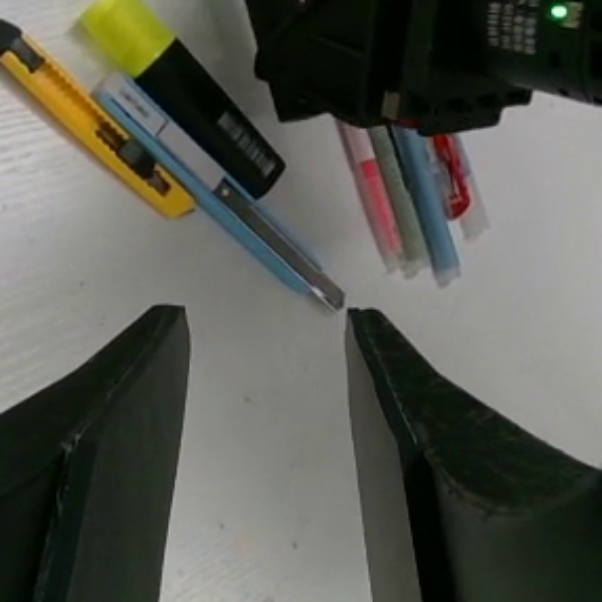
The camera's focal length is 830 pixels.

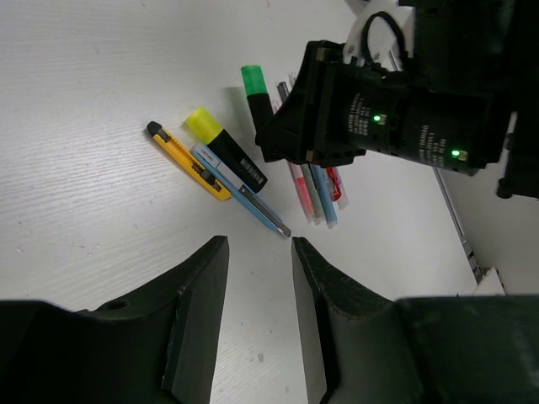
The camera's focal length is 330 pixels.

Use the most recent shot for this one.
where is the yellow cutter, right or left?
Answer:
left
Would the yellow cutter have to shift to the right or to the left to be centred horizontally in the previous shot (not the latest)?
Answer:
right
